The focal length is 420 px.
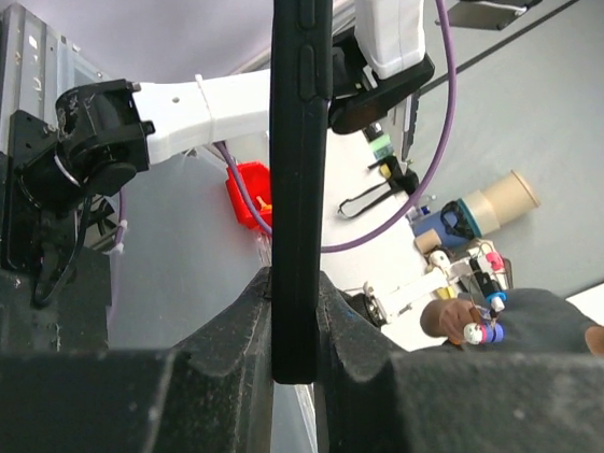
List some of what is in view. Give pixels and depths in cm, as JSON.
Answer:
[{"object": "case", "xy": [302, 175], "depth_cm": 10.0}]

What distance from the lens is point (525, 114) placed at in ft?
8.340

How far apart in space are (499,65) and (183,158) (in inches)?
103.38

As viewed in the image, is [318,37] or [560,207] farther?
[560,207]

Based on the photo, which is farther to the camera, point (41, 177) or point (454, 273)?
point (454, 273)

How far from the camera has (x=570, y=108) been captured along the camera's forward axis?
244.5 cm

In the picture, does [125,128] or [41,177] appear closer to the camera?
[125,128]

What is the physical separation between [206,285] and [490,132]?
245.3cm

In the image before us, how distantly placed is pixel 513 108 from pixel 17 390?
2.972 meters

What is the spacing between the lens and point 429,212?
2446mm

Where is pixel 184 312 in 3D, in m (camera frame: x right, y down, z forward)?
(-0.155, 0.114, 0.558)

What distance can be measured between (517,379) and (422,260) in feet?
7.665

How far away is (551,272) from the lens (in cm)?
221.4

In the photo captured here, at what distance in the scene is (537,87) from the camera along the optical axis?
2563mm

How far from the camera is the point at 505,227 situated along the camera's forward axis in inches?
93.87

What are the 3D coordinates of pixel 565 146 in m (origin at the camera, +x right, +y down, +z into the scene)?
(1.506, -0.454, 2.389)

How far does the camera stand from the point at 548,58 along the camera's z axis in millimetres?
2589

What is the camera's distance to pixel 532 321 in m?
1.031
